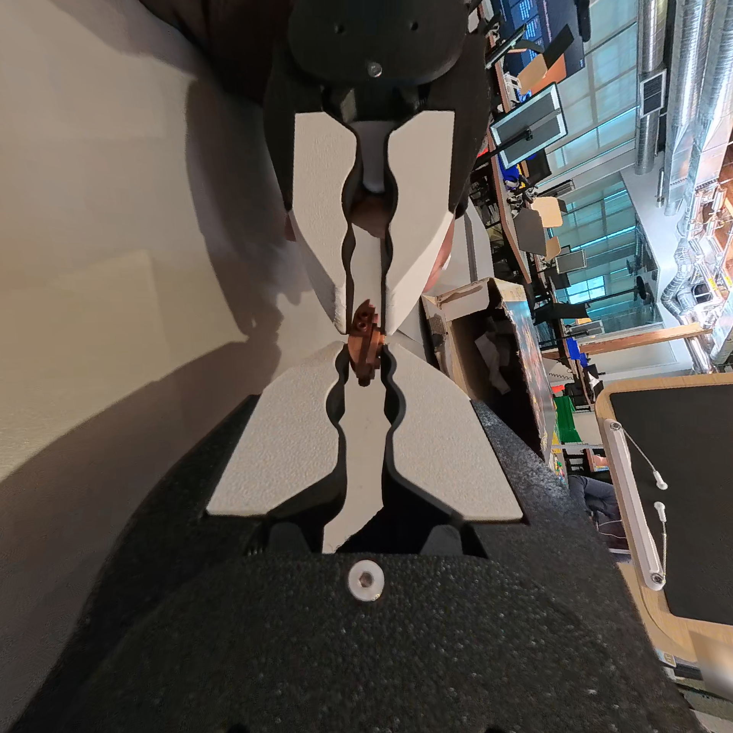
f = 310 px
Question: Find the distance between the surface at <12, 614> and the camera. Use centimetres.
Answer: 9.3 centimetres

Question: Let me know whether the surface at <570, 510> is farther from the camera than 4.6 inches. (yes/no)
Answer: no

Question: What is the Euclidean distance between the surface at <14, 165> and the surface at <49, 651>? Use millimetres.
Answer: 167 millimetres

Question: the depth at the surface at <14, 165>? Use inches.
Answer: 4.5 inches

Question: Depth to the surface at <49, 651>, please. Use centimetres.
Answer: 9.6 centimetres

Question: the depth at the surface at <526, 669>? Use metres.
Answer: 0.041 metres

